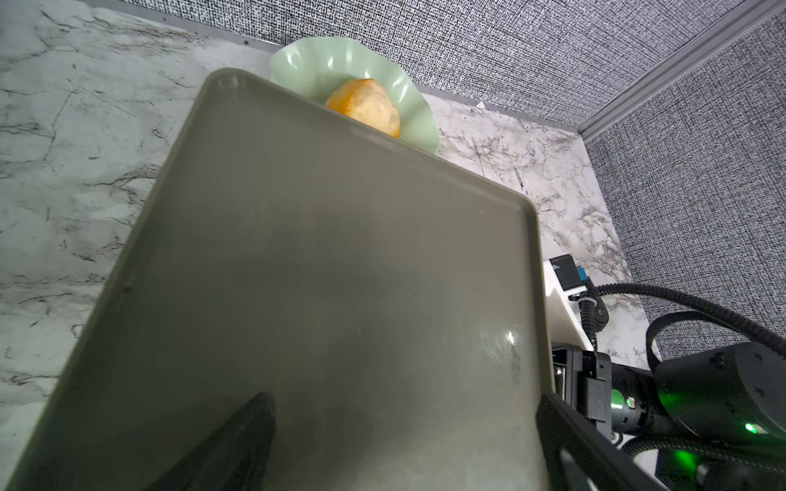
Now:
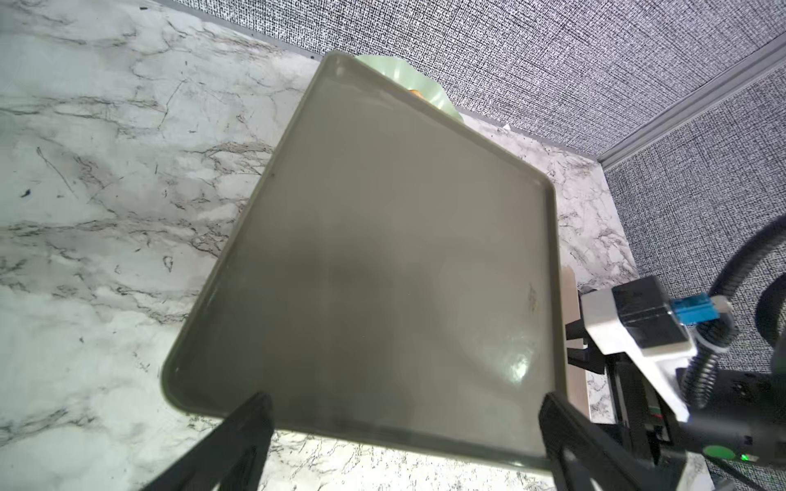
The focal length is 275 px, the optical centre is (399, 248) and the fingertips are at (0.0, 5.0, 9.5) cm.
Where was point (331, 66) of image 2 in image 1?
[220, 84]
